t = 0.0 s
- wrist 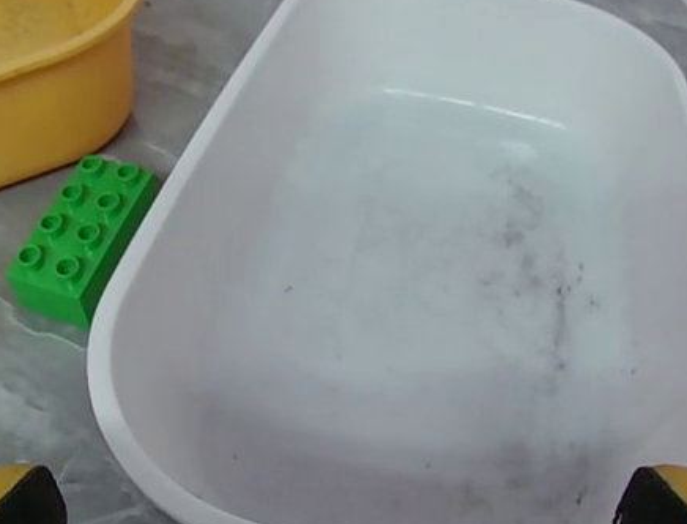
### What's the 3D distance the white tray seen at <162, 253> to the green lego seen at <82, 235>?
2.8 inches

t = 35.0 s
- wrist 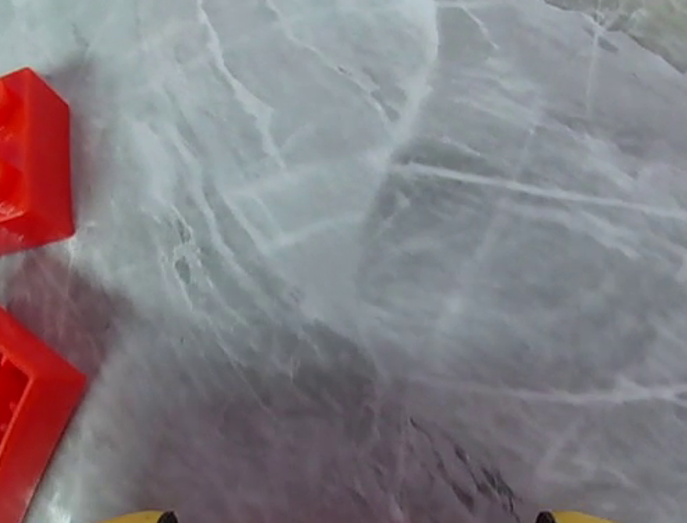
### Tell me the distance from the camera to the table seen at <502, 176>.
4.3 inches

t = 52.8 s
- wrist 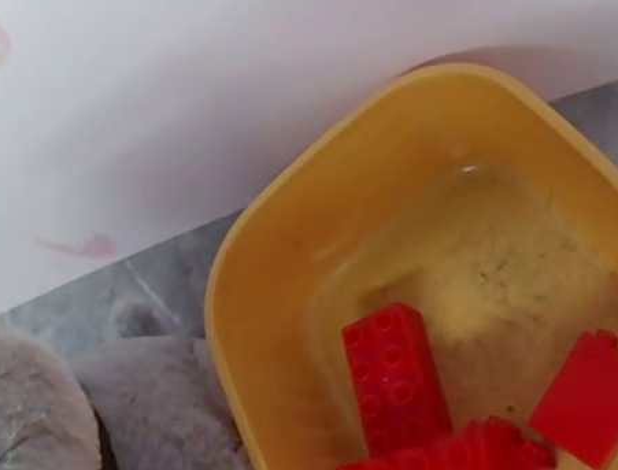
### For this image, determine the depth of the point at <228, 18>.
8.9 inches

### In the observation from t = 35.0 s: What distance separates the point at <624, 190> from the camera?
4.2 inches

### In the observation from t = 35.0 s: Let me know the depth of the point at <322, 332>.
4.2 inches

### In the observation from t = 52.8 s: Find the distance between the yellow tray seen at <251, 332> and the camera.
9.9 inches

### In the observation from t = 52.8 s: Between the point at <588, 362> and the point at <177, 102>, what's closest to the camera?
the point at <588, 362>

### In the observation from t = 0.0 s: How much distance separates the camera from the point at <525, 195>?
10.7 inches

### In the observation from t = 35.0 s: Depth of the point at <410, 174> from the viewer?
4.3 inches

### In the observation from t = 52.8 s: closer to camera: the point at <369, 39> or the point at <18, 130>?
the point at <369, 39>

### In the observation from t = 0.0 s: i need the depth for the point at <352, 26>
10.8 inches

